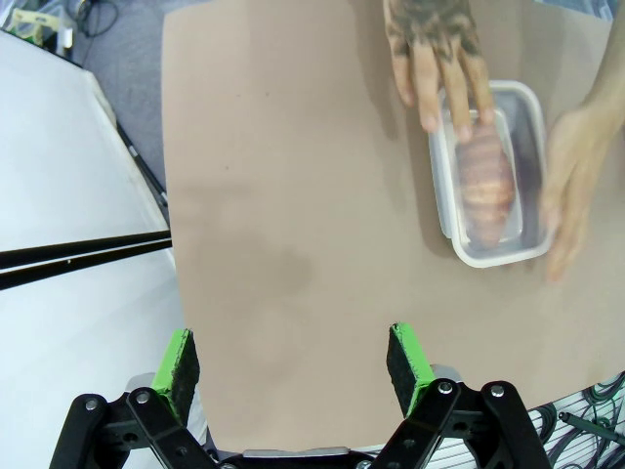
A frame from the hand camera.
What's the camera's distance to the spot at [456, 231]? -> Somewhere near 14.3 inches.
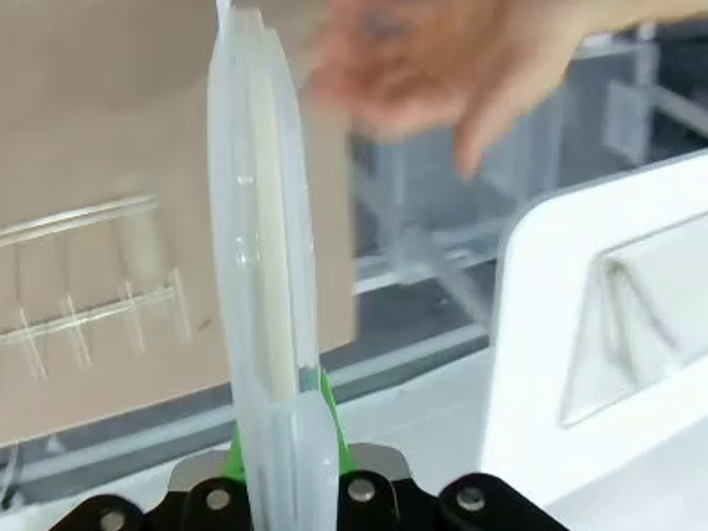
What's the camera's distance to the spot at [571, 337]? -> Somewhere near 31.4 inches.
